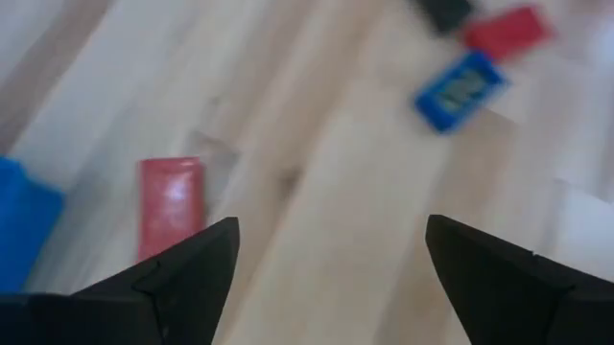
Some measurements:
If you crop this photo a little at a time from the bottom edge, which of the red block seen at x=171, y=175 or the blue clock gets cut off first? the red block
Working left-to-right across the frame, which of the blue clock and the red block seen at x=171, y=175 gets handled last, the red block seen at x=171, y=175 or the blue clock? the blue clock
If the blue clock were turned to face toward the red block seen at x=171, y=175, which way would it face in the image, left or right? left
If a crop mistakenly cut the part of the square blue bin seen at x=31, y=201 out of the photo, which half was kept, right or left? right
